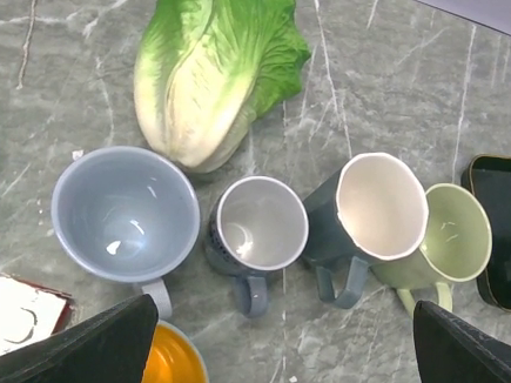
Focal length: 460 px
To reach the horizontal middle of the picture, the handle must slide left.
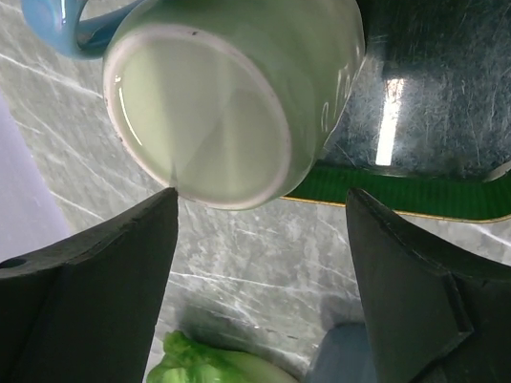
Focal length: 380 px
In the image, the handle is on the left.
